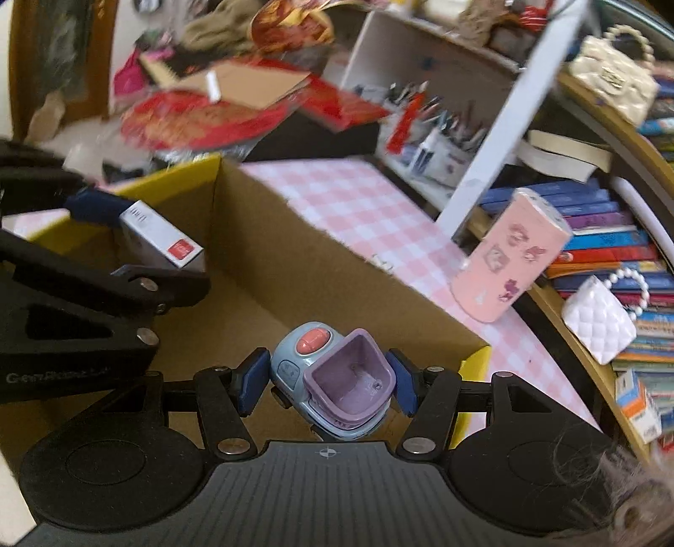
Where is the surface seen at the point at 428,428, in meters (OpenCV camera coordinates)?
(0.023, 0.033, 0.062)

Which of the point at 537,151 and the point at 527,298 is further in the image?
the point at 527,298

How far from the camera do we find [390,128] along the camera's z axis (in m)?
0.592

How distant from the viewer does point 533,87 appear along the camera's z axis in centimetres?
29.3

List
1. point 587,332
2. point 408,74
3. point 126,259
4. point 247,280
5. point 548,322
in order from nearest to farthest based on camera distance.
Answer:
point 126,259
point 247,280
point 587,332
point 548,322
point 408,74

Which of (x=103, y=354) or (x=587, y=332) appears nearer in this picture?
(x=103, y=354)

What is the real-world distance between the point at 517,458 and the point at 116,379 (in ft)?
0.331

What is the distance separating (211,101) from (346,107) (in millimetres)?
260

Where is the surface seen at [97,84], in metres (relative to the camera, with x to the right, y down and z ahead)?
(-1.636, -1.400, 1.475)

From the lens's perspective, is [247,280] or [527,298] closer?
[247,280]

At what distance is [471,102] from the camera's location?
0.598 meters

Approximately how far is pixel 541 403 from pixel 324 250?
0.159 metres

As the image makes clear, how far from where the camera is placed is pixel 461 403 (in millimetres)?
84

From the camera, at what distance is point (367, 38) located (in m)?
0.545

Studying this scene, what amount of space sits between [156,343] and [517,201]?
1.126 ft

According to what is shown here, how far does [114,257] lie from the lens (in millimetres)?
182

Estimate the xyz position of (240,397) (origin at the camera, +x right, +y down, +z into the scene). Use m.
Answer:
(-0.027, 0.037, 0.092)

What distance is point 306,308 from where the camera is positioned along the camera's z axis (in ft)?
0.792

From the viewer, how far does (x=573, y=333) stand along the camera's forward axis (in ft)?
1.152

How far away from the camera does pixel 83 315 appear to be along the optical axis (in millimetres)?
65

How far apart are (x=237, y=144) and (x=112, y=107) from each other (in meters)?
2.206

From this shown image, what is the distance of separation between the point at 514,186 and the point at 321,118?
0.351 meters

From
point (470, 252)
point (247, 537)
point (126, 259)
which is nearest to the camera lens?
point (247, 537)
